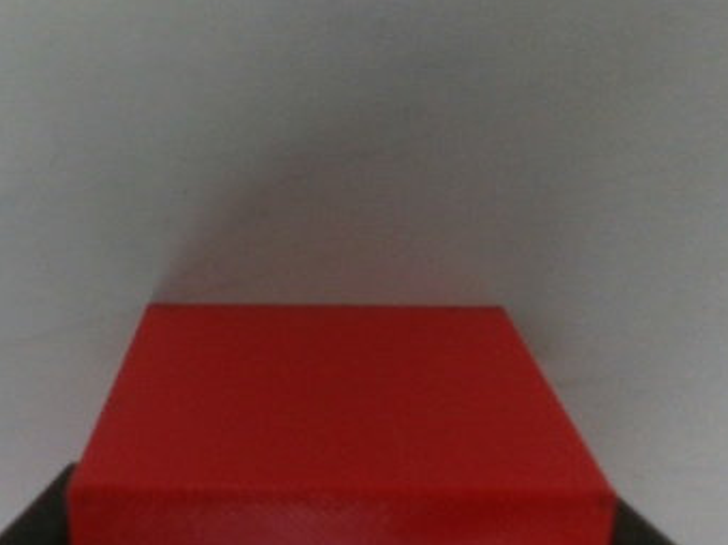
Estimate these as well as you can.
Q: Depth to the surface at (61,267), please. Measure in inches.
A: In camera coordinates, the surface at (61,267) has a depth of 5.5 in.
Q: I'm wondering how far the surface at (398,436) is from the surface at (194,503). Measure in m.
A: The direct distance between the surface at (194,503) and the surface at (398,436) works out to 0.024 m.
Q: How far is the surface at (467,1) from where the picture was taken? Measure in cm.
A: The distance between the lens and the surface at (467,1) is 13.1 cm.
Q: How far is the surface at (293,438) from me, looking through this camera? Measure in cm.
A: The surface at (293,438) is at a depth of 10.1 cm.
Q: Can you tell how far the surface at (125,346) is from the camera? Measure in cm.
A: The camera is separated from the surface at (125,346) by 14.2 cm.
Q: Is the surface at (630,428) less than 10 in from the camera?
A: yes
